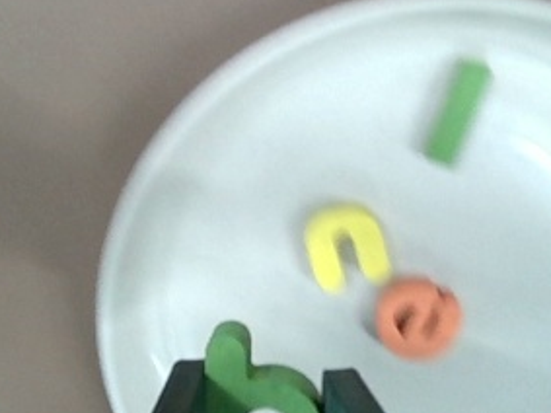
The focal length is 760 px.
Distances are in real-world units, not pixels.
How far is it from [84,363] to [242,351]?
12.0cm

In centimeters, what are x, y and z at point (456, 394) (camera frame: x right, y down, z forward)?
(5.9, 6.1, 24.8)

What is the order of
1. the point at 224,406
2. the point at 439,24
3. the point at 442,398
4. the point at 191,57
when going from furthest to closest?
the point at 442,398 > the point at 191,57 > the point at 439,24 > the point at 224,406

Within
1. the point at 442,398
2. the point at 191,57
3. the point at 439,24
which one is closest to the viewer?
the point at 439,24

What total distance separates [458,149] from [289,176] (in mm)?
52

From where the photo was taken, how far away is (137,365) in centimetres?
23.6

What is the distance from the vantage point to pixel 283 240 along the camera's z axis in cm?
23.5

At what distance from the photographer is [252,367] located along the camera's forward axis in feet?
0.516

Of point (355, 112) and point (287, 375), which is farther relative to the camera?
point (355, 112)

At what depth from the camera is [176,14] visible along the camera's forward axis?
222 millimetres

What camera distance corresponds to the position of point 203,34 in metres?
0.224

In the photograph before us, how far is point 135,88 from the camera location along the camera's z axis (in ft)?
0.753

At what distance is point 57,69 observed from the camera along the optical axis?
0.229m

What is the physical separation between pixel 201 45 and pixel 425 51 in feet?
0.218

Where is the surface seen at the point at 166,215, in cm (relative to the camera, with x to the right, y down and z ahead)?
(-3.1, 0.2, 22.2)

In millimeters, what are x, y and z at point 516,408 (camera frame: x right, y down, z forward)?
(79, 66, 249)

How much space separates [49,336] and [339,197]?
0.106 metres

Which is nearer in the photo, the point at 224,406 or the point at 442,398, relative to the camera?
the point at 224,406

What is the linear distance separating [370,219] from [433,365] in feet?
0.181

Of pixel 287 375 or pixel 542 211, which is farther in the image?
pixel 542 211

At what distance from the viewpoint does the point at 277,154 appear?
0.224 meters

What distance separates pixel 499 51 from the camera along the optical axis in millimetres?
210

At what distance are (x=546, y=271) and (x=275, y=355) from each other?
90mm
